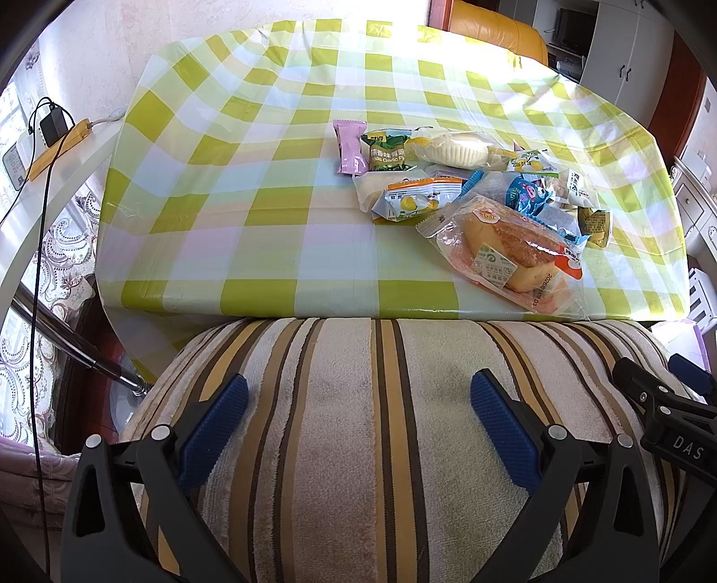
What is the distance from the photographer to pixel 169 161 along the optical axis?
0.237 metres

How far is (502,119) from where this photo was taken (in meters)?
0.393

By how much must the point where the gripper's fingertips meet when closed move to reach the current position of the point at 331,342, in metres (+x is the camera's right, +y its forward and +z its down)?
(-0.013, 0.001, -0.014)

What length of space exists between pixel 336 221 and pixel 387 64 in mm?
456

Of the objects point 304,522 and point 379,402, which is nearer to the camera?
point 304,522

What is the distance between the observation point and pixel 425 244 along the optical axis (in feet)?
0.694

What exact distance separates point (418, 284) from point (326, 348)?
0.092 m

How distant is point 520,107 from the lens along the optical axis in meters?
0.405

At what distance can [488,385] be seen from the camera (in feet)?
0.298

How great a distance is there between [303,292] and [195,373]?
9.0cm

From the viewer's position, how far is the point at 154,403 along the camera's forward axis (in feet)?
0.352

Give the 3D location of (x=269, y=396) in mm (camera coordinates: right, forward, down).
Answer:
(-37, 104, 40)

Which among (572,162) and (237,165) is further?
(572,162)

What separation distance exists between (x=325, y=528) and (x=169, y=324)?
0.213m

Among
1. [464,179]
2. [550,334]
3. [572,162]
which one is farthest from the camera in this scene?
[572,162]

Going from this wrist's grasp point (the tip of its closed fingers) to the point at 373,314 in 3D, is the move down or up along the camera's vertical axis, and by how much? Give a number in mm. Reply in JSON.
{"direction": "up", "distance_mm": 24}

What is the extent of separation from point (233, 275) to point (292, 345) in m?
0.094

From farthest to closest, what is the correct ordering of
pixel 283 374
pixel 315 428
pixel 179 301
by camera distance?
pixel 179 301
pixel 283 374
pixel 315 428

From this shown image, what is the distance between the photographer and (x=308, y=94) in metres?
0.378

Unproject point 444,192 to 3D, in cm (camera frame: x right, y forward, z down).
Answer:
(6.2, 18.4, -7.7)

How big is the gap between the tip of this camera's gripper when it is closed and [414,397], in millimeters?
36

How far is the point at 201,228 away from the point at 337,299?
0.147m

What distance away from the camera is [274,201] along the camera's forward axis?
0.235 m

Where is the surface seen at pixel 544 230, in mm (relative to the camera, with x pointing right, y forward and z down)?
(135, 165, -50)

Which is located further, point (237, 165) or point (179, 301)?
point (237, 165)

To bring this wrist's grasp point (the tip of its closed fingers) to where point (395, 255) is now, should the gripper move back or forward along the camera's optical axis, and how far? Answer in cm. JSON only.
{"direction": "forward", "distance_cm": 7.4}

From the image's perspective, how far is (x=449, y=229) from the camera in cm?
17.8
